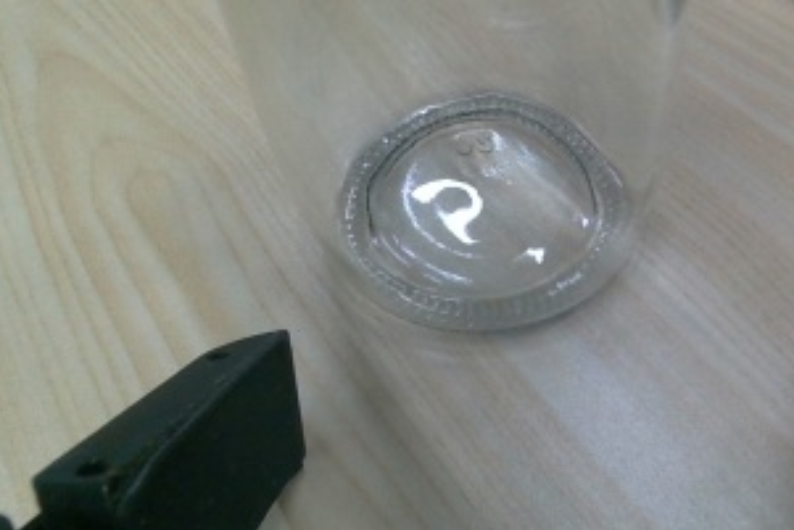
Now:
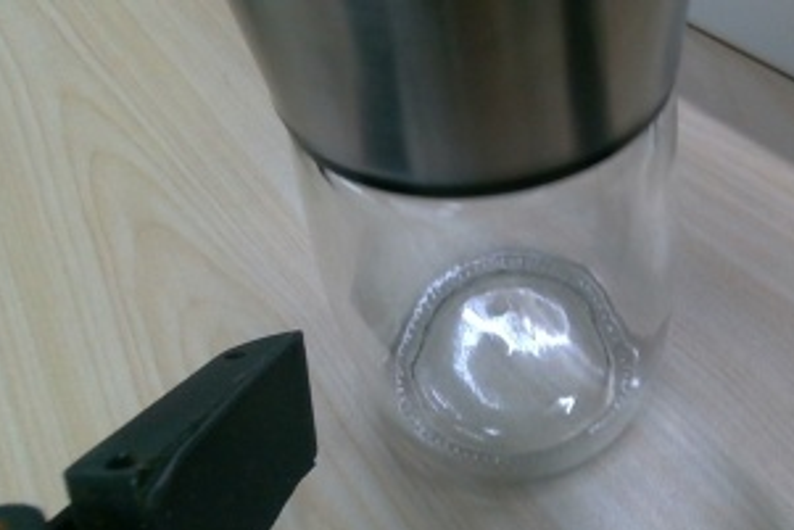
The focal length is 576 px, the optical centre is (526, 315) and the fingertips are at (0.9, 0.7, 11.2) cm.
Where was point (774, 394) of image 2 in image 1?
[783, 249]
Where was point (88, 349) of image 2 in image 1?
out of view
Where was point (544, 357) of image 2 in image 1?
[519, 202]
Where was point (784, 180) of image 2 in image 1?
out of view
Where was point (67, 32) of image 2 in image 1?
out of view
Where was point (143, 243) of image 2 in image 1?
[47, 75]
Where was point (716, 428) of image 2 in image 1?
[715, 283]
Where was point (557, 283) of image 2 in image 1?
[536, 128]
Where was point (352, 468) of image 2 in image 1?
[291, 319]
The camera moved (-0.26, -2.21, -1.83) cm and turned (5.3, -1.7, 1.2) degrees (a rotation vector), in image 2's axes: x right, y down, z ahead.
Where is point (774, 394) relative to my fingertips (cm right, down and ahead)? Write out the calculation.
Match in image 1: (783, 249)
Lens distortion: small
Without the rotation = (783, 249) rotated by (-5.3, 1.7, -1.2) degrees = (801, 296)
Disparity in y = 296 - 394 = -98 px
Pixels from centre = 296 - 315 = -19 px
Depth = (focal length * move down - pixels from centre * move ahead) / disparity = (576 * (-2.21) - (-19) * (-1.83)) / (-98) = (-1272.96 - 34.77) / (-98) = -1307.73 / (-98) = 13.3 cm
Right of the camera = (x - centre x) * depth / focal length = (774 - 526) * 13.3 / 576 = 5.7 cm
Down from the camera = (y - centre y) * depth / focal length = (394 - 315) * 13.3 / 576 = 1.8 cm
From the fingertips = (right, down, depth) - fingertips = (5.7, 1.8, 13.3) - (0.9, 0.7, 11.2) = (4.8, 1.1, 2.1) cm
Between the fingers? no
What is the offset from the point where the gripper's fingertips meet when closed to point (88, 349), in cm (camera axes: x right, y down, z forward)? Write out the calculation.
Match in image 1: out of view, so can't triangulate
Depth by eye: about 14.7 cm
Right of the camera = (x - centre x) * depth / focal length = (88 - 526) * 14.7 / 576 = -11.2 cm
Down from the camera = (y - centre y) * depth / focal length = (349 - 315) * 14.7 / 576 = 0.9 cm
From the fingertips = (right, down, depth) - fingertips = (-11.2, 0.9, 14.7) - (0.9, 0.7, 11.2) = (-12.1, 0.2, 3.5) cm
Between the fingers? no
